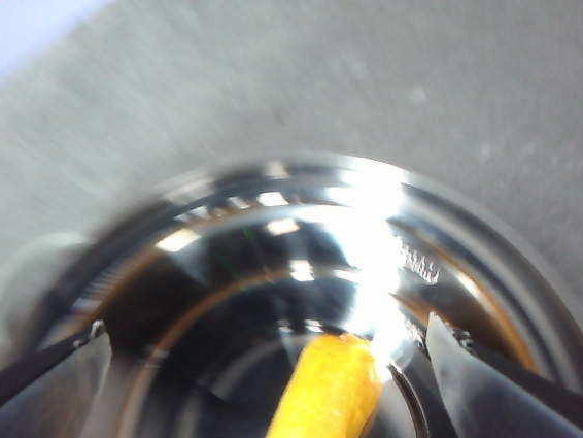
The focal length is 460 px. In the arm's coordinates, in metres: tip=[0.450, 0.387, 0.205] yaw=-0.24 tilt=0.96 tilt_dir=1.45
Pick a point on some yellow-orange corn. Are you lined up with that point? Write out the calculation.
Yellow-orange corn: pixel (326, 402)
Where the gripper would land if lowered vertically: (306, 413)
Error right in the image ~ 0.009 m
Error up in the image ~ 0.004 m
Image right, in the arm's axes = (cos(yaw), sin(yaw)) = (cos(-0.24), sin(-0.24)) = (0.971, -0.238)
Image up, in the arm's axes = (-sin(yaw), cos(yaw)) = (0.238, 0.971)
Move = error right * image right + error up * image up = 0.009 * (0.971, -0.238) + 0.004 * (0.238, 0.971) = (0.010, 0.002) m
New position = tip + move = (0.450, 0.387) + (0.010, 0.002) = (0.460, 0.389) m
Length of the move = sqrt(0.010**2 + 0.002**2) = 0.010 m
Lined up (within 0.02 m)? 0.010 < 0.02, so yes
